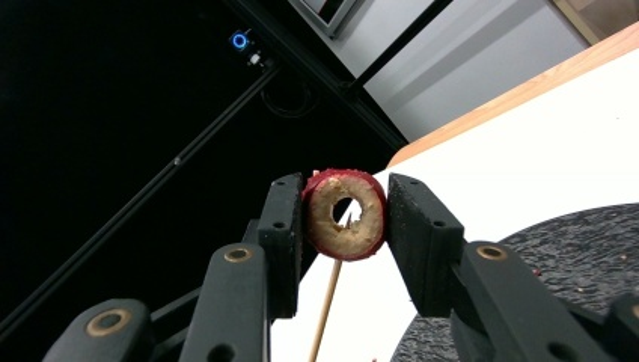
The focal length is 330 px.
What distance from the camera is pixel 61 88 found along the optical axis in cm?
113.8

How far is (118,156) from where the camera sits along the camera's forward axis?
1169mm

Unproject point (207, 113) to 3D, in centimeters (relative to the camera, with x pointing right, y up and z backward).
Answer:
(-46.6, 27.9, -136.5)

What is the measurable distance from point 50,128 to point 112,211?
1.129 ft

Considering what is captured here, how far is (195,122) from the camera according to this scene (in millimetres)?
1330

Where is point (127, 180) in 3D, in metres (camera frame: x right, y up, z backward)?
(-0.685, 0.002, -1.165)

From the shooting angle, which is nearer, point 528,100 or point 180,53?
point 528,100

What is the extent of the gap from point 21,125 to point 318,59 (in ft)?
3.720

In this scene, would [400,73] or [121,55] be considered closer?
[121,55]

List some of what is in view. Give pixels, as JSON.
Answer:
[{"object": "apple ring", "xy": [344, 216]}]

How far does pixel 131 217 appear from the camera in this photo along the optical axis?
113.3cm

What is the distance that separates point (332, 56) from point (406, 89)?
41.7cm

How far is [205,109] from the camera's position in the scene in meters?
1.368

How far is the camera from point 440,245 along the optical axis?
6.9cm

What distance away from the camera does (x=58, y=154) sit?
3.575ft

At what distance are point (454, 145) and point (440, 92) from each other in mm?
1291

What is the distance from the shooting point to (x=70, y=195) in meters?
1.079

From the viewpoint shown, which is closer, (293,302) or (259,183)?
(293,302)
